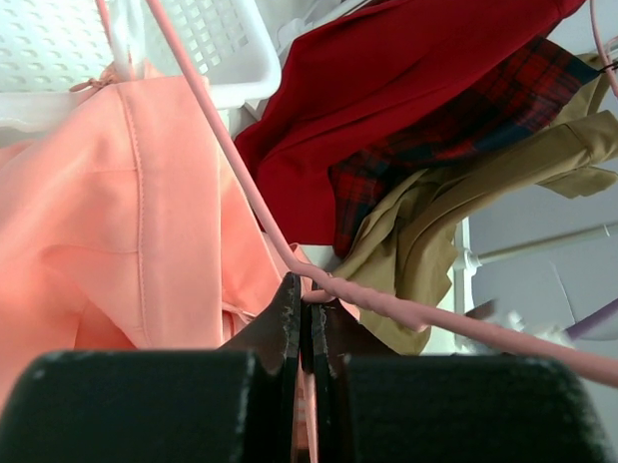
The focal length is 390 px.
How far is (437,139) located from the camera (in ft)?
1.430

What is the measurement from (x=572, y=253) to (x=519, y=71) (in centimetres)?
54.5

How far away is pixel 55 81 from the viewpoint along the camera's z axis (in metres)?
0.276

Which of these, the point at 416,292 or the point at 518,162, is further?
the point at 416,292

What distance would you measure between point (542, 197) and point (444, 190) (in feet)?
1.501

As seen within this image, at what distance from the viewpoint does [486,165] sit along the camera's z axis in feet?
1.497

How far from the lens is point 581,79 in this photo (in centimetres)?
35.0

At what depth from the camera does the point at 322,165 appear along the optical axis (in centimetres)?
45.0

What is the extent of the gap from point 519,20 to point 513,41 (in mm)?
15

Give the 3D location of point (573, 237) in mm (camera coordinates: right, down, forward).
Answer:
(452, 11, 656)

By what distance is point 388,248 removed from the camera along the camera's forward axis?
1.620 ft

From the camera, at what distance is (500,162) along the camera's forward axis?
1.455 ft

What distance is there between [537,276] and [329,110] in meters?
0.632

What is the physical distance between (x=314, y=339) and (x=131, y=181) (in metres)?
0.150

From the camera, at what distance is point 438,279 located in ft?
2.163

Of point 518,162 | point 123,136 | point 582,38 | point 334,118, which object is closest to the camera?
point 123,136

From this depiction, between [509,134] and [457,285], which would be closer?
[509,134]

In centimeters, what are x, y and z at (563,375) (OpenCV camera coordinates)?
(2.2, 1.3, 3.4)

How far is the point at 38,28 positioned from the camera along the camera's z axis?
0.278 metres

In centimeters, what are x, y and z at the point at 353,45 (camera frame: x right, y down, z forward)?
(4.3, -17.7, 37.1)

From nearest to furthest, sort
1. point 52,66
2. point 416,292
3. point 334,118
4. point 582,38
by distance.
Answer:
1. point 52,66
2. point 334,118
3. point 416,292
4. point 582,38

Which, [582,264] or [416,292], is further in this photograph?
[582,264]

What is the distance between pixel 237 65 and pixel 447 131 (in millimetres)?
247
